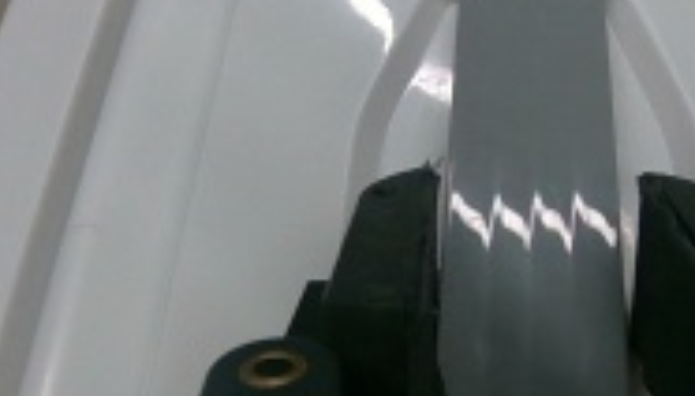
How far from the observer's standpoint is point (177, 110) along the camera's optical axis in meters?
0.164

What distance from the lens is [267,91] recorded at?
16.5 cm

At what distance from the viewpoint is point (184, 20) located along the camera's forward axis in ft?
0.571

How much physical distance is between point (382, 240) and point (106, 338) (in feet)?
0.215

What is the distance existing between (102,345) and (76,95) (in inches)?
1.91

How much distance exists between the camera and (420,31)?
164 millimetres

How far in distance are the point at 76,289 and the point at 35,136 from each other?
0.095 feet

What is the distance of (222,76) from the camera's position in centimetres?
16.8

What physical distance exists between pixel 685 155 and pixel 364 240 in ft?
0.283

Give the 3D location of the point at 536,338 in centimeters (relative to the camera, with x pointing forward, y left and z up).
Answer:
(9.7, -2.3, -1.7)

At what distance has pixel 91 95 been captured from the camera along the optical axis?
16.0 cm

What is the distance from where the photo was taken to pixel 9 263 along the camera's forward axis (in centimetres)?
13.1

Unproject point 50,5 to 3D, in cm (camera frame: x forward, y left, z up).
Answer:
(17.1, 5.8, 3.8)

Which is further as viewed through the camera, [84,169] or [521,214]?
[84,169]

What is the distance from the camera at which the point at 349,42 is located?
0.546ft

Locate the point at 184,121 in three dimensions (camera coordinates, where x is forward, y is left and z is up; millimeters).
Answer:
(163, 30, 15)

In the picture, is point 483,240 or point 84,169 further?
point 84,169

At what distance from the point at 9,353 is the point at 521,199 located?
0.251 feet

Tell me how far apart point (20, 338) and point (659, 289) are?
93mm

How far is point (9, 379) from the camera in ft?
0.404
